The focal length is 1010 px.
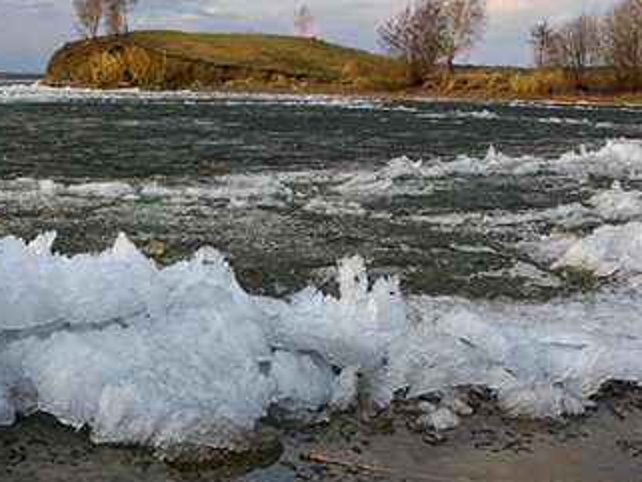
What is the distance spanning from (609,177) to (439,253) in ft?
25.2

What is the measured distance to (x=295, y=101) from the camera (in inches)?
1949

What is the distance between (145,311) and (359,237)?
4277 millimetres

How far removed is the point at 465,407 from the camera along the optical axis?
15.2ft

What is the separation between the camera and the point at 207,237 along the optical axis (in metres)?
8.54

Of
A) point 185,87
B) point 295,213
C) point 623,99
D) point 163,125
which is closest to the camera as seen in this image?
point 295,213

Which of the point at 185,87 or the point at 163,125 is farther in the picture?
the point at 185,87

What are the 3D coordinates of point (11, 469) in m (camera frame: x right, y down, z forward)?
(-1.11, 0.83, 3.53)

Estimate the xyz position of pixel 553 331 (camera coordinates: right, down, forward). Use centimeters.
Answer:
(111, 46, 566)

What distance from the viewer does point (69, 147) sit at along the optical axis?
17853mm

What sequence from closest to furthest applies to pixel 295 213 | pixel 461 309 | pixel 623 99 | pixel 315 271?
pixel 461 309 → pixel 315 271 → pixel 295 213 → pixel 623 99

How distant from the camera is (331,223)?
382 inches

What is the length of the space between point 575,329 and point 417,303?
85 cm

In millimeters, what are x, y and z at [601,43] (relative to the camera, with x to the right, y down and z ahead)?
(14867, -11126, 63251)

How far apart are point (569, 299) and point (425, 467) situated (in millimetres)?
3103

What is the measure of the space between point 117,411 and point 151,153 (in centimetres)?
1389

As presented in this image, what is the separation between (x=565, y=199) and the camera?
493 inches

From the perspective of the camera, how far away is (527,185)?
45.6ft

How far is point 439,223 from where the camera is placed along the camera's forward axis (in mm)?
10014

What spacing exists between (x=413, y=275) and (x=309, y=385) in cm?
283

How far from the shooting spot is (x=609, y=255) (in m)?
7.97

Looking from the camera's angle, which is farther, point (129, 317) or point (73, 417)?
point (129, 317)

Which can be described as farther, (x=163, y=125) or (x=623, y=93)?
(x=623, y=93)
